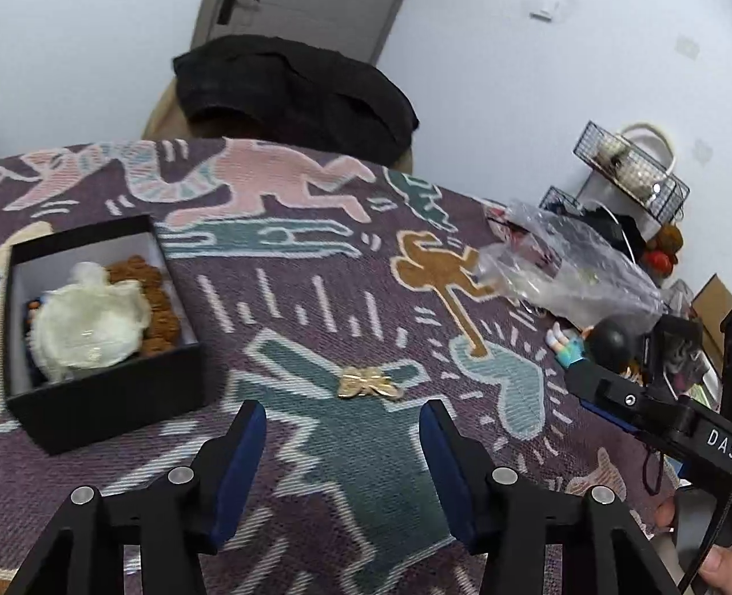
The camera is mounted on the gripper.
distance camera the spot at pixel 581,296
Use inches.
about 13.5 inches
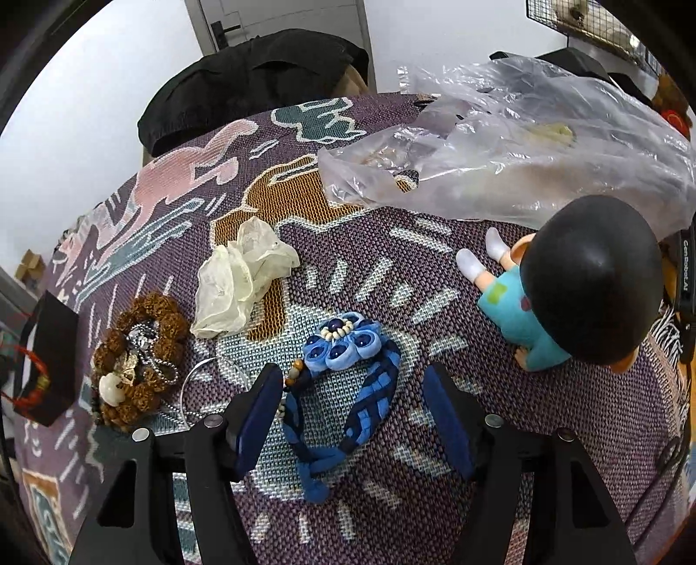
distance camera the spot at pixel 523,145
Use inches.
about 4.1 inches
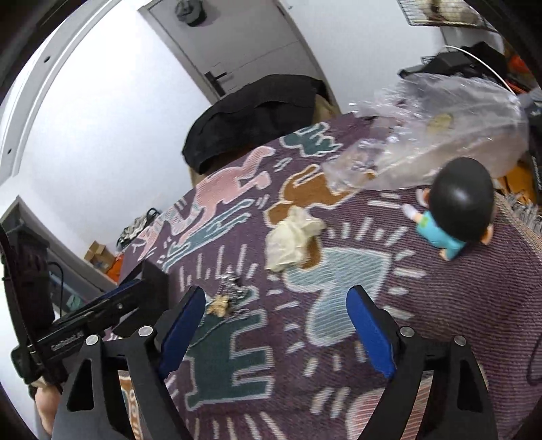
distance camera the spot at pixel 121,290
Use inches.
about 5.2 inches
